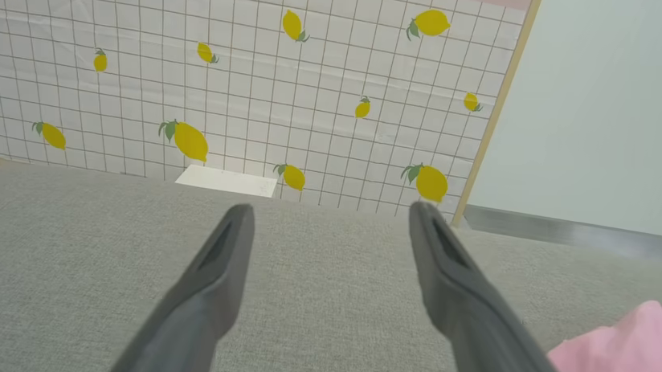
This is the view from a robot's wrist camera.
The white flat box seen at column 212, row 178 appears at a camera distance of 91.9 centimeters.
